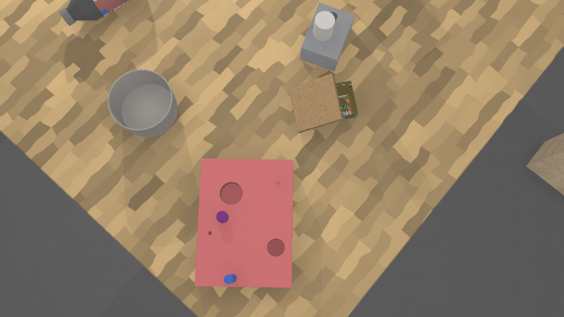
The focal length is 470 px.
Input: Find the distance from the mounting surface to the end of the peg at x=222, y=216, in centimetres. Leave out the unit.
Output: 1.0
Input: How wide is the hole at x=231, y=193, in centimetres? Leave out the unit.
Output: 3.7
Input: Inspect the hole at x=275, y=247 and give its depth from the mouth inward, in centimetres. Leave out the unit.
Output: 2.3
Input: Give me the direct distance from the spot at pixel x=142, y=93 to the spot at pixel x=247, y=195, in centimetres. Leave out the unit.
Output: 26.9
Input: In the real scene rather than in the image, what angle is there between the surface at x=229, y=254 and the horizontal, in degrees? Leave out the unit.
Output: 0
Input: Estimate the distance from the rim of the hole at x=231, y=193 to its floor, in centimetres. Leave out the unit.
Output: 1.7
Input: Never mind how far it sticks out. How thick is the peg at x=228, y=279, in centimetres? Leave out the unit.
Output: 1.3
